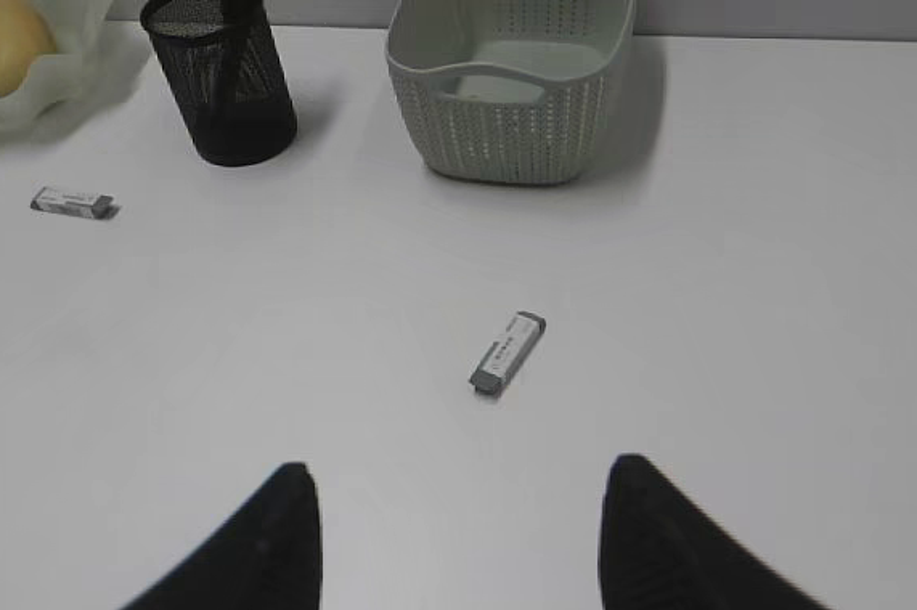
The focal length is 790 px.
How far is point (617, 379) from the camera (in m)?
0.425
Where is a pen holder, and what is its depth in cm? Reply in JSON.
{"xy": [222, 82], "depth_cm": 52.4}
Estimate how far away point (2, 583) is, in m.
0.381
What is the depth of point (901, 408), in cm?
40.0
